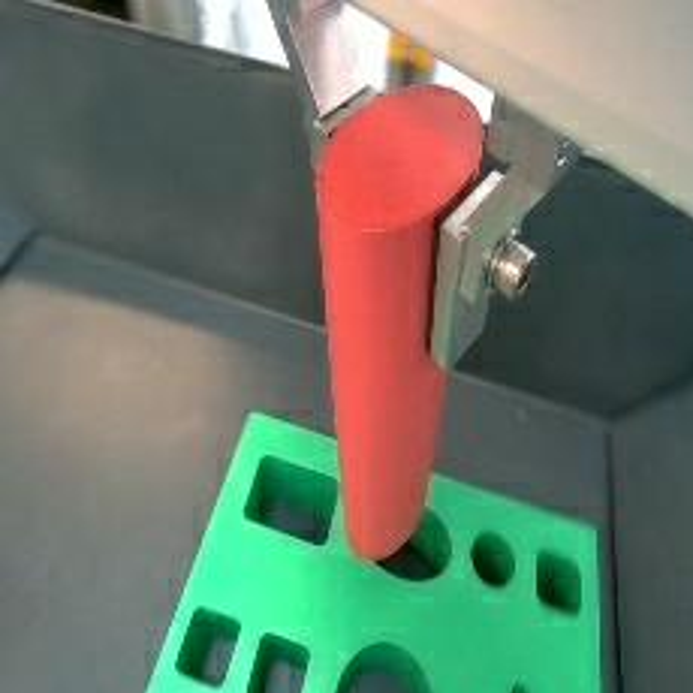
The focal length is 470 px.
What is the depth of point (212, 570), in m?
0.267
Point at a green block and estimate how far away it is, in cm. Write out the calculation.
Position in the image: (501, 622)
Endpoints: (185, 593), (598, 593)
Span in pixels = 598 - 185 = 413 px
True span ~ 24.0 cm
Distance = focal length * true span / span in pixels = 470 * 24.0 / 413 = 27.3 cm
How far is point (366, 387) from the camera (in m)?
0.141
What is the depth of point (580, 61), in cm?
7.0
